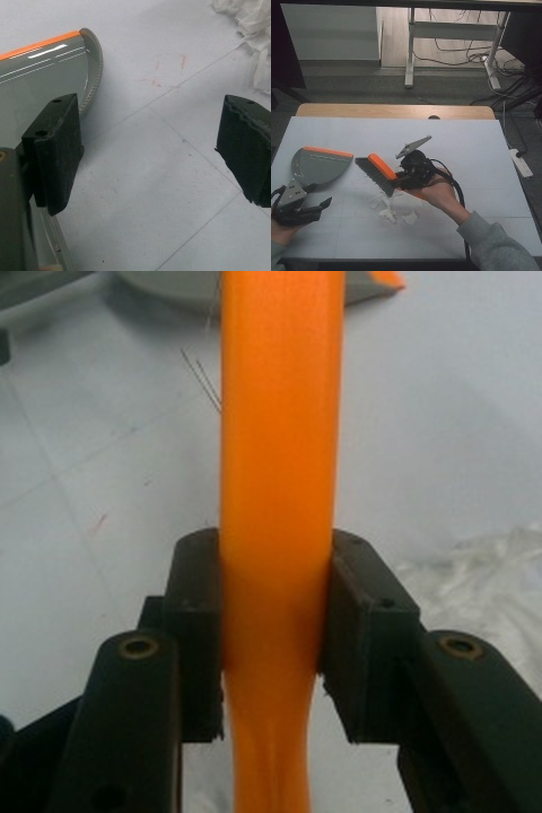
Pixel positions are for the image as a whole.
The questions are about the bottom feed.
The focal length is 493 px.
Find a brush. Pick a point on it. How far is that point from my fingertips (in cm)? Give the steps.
Where the fingertips would meet: pixel (263, 569), depth ~ 11.2 cm
Brush: pixel (278, 442), depth ~ 8.5 cm
Ahead = object depth - fingertip depth = 8.5 - 11.2 = -2.7 cm
Right of the fingertips ~ 0.1 cm
Down from the fingertips ~ -2.4 cm
Straight-line distance = sqrt(ahead**2 + right**2 + down**2) = sqrt((-2.7)**2 + 0.1**2 + (-2.4)**2) = 3.6 cm
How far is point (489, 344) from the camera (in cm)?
24.4
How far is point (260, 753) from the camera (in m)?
0.10
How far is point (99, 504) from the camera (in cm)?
24.8
